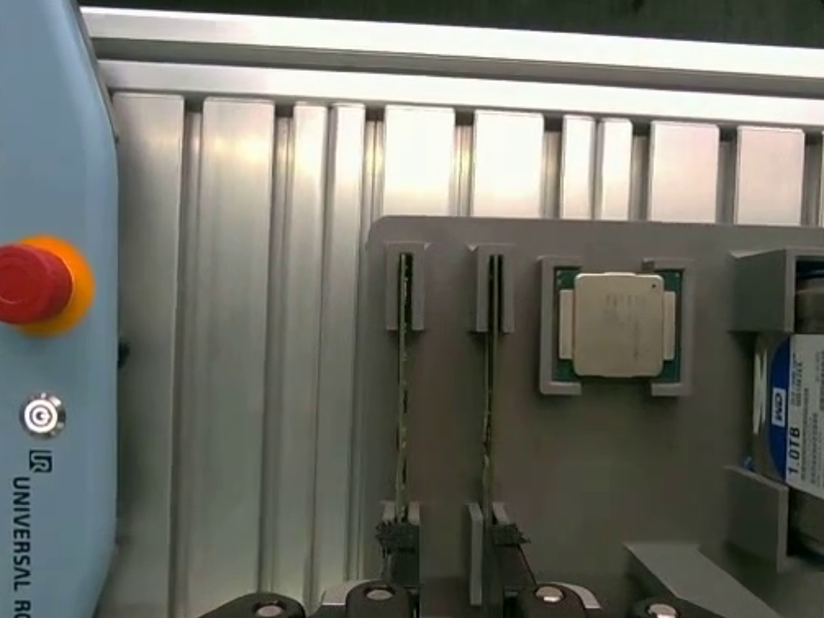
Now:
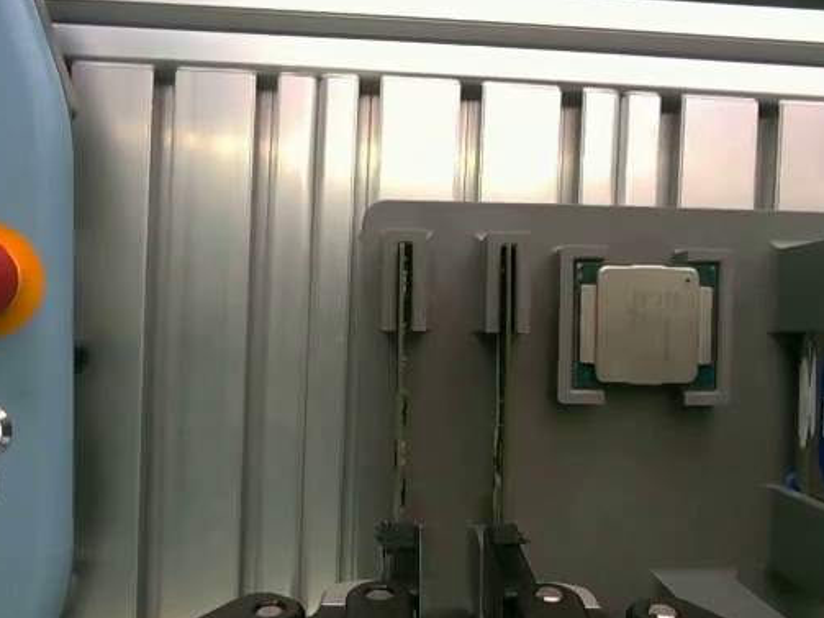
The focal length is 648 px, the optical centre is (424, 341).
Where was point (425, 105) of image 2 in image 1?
[423, 130]
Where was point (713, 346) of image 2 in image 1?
[677, 344]
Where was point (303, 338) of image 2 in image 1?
[316, 337]
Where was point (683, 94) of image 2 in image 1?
[653, 120]
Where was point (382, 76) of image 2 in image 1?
[385, 105]
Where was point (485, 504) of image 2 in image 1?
[477, 483]
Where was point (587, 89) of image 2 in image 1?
[567, 116]
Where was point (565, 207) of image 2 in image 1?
[547, 221]
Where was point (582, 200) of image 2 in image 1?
[562, 214]
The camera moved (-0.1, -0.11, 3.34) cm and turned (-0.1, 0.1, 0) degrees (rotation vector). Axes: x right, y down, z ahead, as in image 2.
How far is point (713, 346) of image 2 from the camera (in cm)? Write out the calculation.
Match in image 1: (677, 344)
Lens distortion: small
With the camera's turn undone = (677, 344) rotated by (0.1, -0.1, 0) degrees = (676, 343)
Parallax in x = 676 - 713 = -37 px
Pixels from centre = 676 - 424 = 252 px
Depth = (focal length * move right - pixels from centre * move ahead) / parallax = (648 * (-0.1) - 252 * 3.34) / (-37) = (-64.8 - 841.68) / (-37) = -906.48 / (-37) = 24.5 cm
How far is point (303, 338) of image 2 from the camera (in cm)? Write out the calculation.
Match in image 1: (316, 337)
Lens distortion: small
With the camera's turn undone = (316, 337) rotated by (0.1, -0.1, 0) degrees = (315, 336)
Parallax in x = 315 - 303 = 12 px
Pixels from centre = 315 - 424 = -109 px
Depth = (focal length * move right - pixels from centre * move ahead) / parallax = (648 * (-0.1) - (-109) * 3.34) / 12 = (-64.8 - (-364.06)) / 12 = 299.26 / 12 = 24.9 cm
